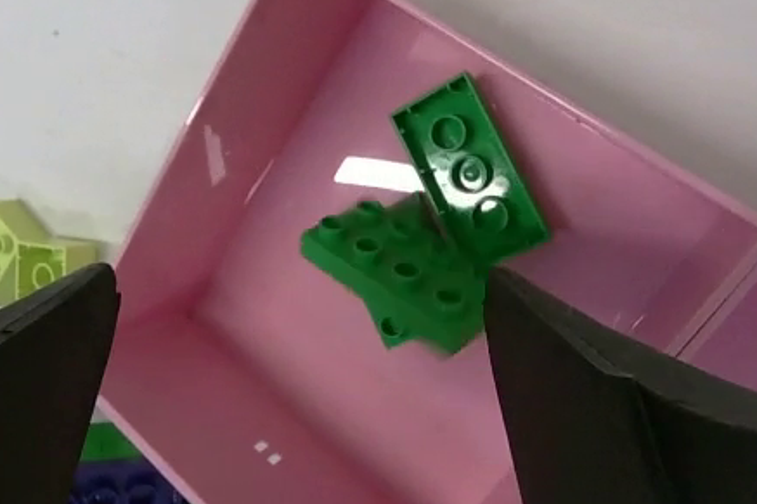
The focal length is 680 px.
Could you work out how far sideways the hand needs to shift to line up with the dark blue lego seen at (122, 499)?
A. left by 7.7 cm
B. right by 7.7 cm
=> A.
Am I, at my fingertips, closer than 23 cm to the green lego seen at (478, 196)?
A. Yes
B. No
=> A.
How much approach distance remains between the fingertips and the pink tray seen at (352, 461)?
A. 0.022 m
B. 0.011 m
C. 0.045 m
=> B.
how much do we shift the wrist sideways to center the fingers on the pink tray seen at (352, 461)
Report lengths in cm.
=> right by 1.7 cm
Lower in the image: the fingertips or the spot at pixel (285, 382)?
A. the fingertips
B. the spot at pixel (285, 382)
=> B.
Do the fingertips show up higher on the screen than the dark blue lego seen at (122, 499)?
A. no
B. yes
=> B.
